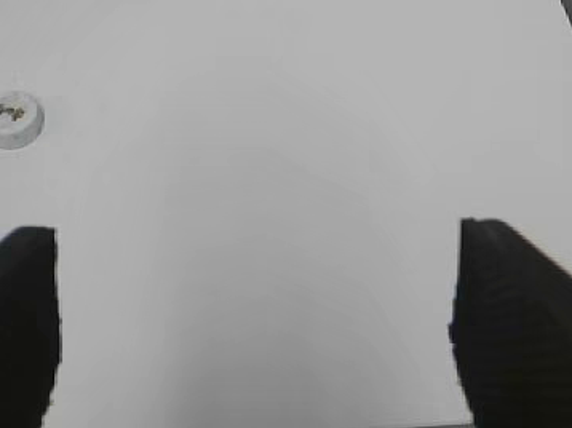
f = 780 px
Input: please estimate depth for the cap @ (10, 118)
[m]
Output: 0.390
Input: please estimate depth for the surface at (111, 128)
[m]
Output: 0.406
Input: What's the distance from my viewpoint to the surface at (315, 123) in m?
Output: 0.419
